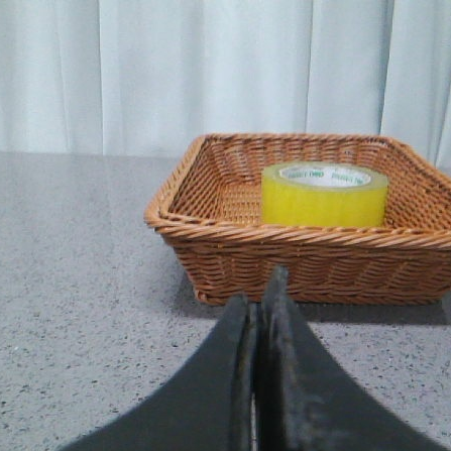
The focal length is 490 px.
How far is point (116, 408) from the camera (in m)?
0.244
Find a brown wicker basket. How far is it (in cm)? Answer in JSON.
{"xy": [427, 249], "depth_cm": 29.8}
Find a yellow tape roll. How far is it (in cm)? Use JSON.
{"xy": [317, 194], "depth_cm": 39.0}
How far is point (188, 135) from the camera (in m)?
0.777
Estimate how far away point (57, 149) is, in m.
0.780
